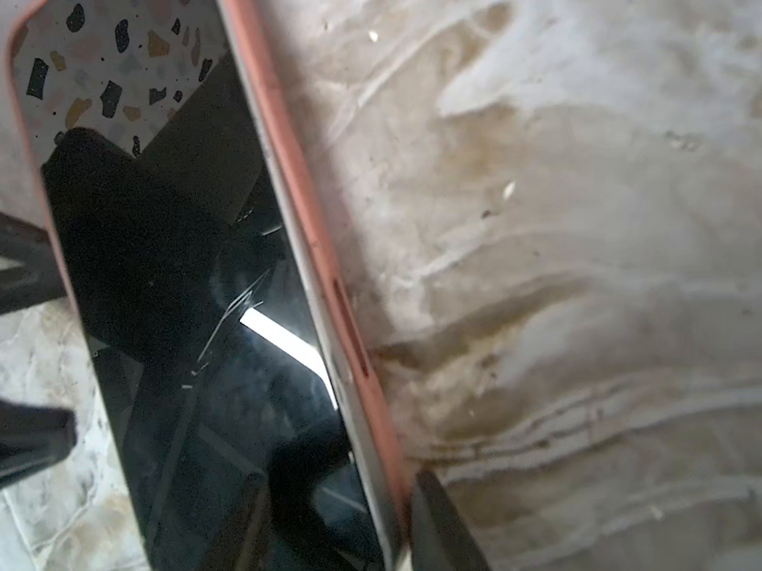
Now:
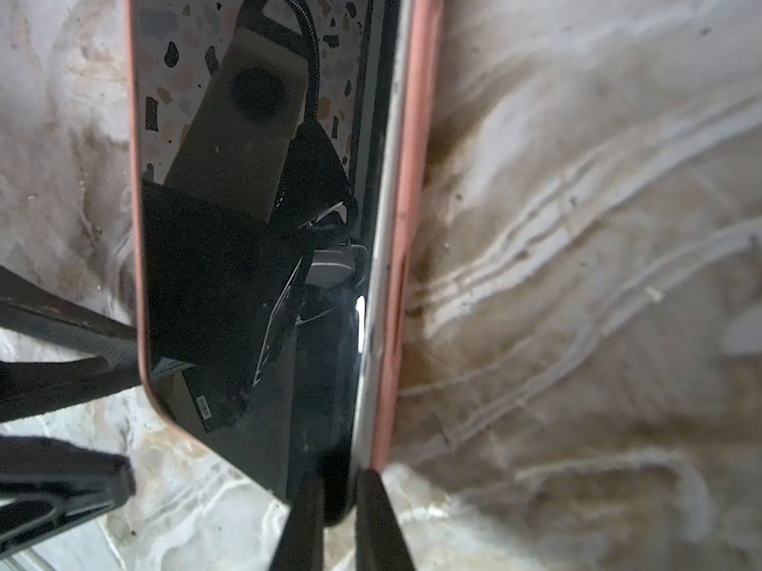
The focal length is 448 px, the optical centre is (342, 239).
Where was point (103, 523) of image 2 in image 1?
[38, 567]
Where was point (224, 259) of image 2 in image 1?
moved
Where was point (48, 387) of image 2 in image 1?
moved
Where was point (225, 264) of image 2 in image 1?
moved
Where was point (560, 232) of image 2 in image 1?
[582, 434]
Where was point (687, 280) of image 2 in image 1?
[687, 509]
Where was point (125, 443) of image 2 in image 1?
[85, 496]
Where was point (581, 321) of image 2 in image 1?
[585, 516]
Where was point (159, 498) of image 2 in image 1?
[112, 559]
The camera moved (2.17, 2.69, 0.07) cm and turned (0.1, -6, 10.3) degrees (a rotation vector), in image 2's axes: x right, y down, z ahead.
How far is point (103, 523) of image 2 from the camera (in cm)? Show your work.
Same point in image 1: (38, 567)
Lens distortion: small, but non-square pixels can throw off triangulation
Estimated depth ≈ 17.6 cm
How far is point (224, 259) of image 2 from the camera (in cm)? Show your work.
Same point in image 1: it moved, so can't triangulate
Estimated depth ≈ 10.1 cm
